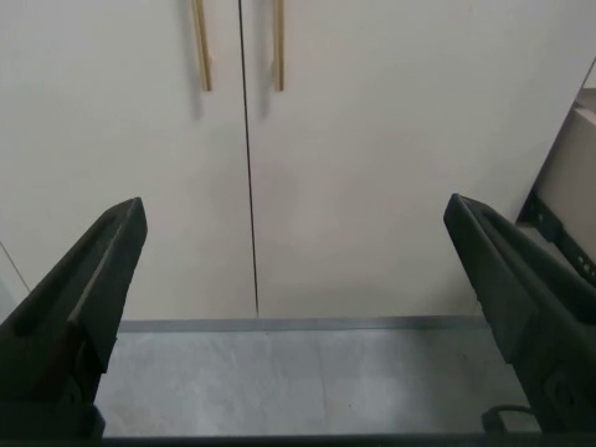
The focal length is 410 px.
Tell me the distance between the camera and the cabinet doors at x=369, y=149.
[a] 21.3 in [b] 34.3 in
[a]

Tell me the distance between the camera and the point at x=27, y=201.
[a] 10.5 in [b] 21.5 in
[b]

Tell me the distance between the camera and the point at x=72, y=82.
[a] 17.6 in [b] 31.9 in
[a]

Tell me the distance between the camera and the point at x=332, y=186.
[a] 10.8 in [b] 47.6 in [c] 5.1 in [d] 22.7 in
[d]

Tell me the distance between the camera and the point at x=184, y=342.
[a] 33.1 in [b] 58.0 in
[a]

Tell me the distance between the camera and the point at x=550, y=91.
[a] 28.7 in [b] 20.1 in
[b]

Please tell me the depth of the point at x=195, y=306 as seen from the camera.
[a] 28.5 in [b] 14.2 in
[a]

